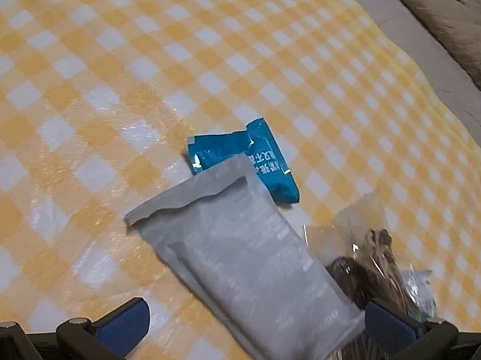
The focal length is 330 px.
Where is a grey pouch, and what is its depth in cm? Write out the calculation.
Pixel: (249, 272)
Edge pixels: (204, 304), (298, 235)
Apparent size = √((298 − 204)² + (304 − 235)²) = 117 px
True size ≈ 5.7 cm
Distance = focal length × true size ÷ apparent size = 330 × 5.7 ÷ 117 = 16.1 cm
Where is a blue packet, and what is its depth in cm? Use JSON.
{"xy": [270, 164], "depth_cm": 18.8}
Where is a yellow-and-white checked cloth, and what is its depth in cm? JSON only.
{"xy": [214, 36], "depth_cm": 21.5}
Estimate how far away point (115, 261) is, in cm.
14.3
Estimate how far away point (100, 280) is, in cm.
13.7
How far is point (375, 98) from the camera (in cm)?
30.1
